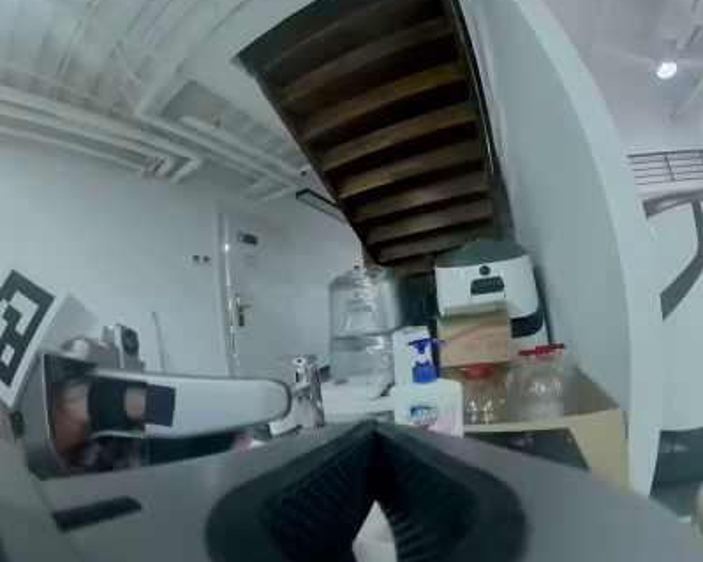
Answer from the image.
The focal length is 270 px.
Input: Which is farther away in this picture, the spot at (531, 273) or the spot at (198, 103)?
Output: spot at (198, 103)
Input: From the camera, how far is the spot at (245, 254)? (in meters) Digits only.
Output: 2.80
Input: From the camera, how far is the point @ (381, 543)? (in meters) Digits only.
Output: 0.21
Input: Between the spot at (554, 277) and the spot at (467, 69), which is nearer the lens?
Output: spot at (554, 277)
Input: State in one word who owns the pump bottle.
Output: Unknown; the photo can't show who owns it.
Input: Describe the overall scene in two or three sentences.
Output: The view is from a gripper, with its dark jaws at the bottom, in a white-walled indoor space beneath a dark staircase. In front of it are a pump bottle, clear containers with red lids, cardboard boxes and a white machine-like object with a dark top. A white door is set in the wall to the left, and pipes run along the ceiling.
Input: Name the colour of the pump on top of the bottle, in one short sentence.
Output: The pump is blue.
